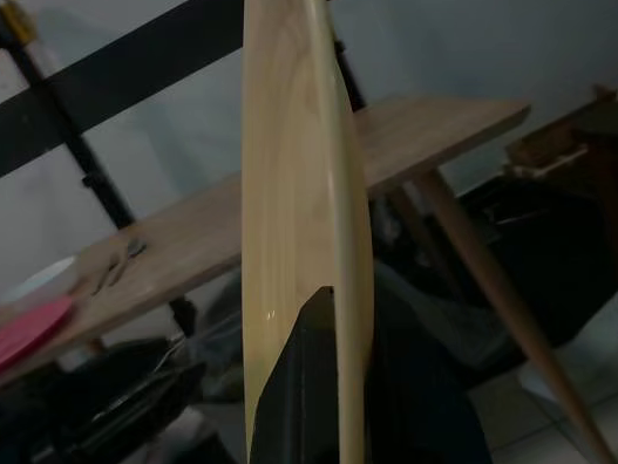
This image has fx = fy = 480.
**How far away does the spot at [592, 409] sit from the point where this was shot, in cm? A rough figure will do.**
91

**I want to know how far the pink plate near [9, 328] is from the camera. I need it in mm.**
770

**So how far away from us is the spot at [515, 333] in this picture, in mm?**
770

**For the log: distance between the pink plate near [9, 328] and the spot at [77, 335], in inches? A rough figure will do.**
7

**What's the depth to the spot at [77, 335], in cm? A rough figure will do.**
68

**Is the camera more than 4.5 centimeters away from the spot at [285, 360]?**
Yes

